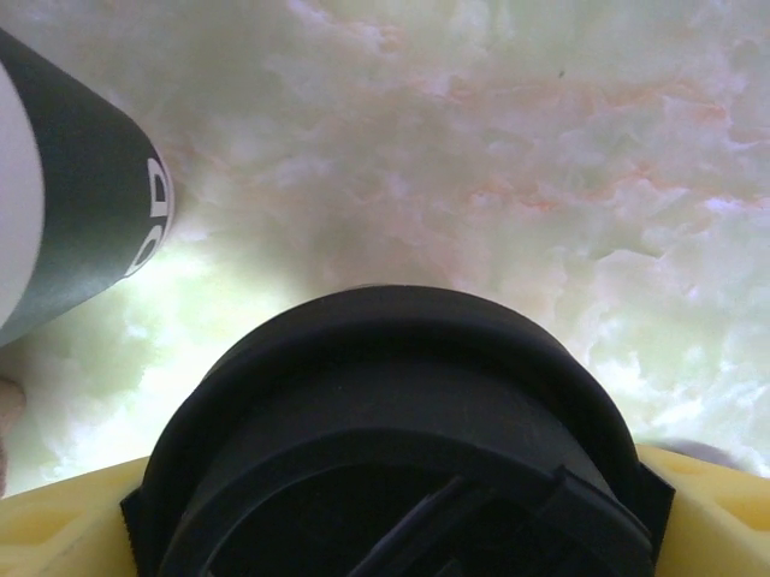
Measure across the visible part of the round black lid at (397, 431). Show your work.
Real size ≈ 7.7 cm
Opposite edges: (164, 431), (628, 431)
Apparent size = 628 - 164 = 464 px
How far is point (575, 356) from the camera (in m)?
0.19
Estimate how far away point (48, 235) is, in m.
0.08
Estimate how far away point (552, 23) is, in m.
0.17
